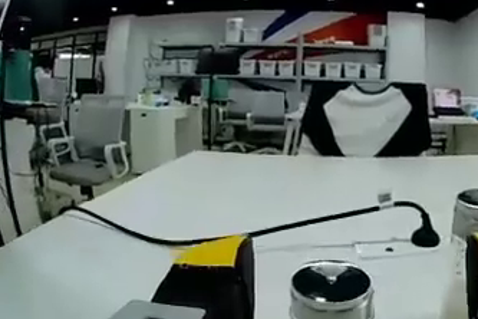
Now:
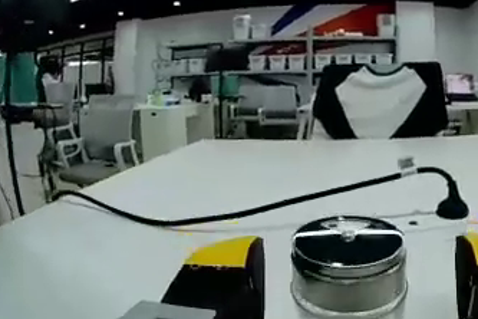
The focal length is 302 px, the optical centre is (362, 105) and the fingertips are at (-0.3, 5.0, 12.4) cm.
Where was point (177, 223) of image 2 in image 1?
[180, 243]
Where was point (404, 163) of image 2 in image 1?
[382, 197]
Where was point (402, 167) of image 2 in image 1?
[381, 201]
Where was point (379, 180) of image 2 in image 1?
[359, 211]
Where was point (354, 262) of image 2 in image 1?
[334, 300]
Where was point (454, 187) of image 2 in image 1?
[427, 219]
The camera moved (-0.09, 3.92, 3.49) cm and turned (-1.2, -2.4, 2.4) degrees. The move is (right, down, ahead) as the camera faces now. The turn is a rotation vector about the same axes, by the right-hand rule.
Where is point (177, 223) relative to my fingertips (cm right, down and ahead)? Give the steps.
In image 1: (180, 243)
Lens distortion: too large to triangulate
Depth ≈ 25.5 cm
Right of the camera ≈ -19.4 cm
Down from the camera ≈ 12.3 cm
Offset = (right, down, depth) - fingertips = (-19.4, 12.3, 25.5) - (-0.3, 5.0, 12.4) = (-19.1, 7.3, 13.1) cm
If I closed now, would that point be between the fingertips? no
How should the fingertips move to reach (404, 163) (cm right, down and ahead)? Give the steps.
In image 1: (382, 197)
Lens distortion: too large to triangulate
Depth ≈ 31.1 cm
Right of the camera = (x - centre x) × depth / focal length = (404 - 362) × 31.1 / 302 = 4.3 cm
Down from the camera = (y - centre y) × depth / focal length = (163 - 105) × 31.1 / 302 = 6.0 cm
Offset = (right, down, depth) - fingertips = (4.3, 6.0, 31.1) - (-0.3, 5.0, 12.4) = (4.6, 1.0, 18.7) cm
If I closed now, would that point be between the fingertips? no
